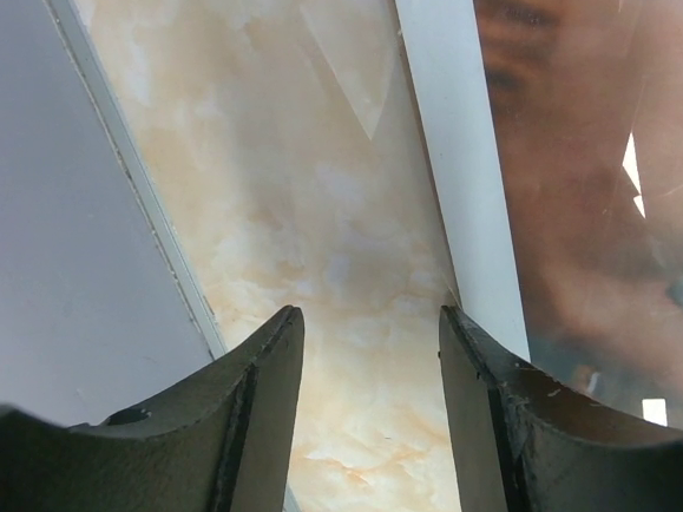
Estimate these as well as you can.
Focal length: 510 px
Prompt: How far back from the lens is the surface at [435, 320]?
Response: 15.2cm

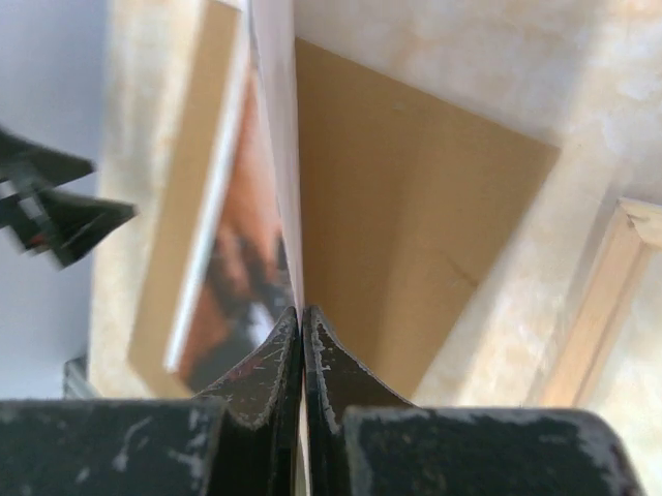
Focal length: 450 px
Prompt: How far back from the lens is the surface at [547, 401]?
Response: 24.6cm

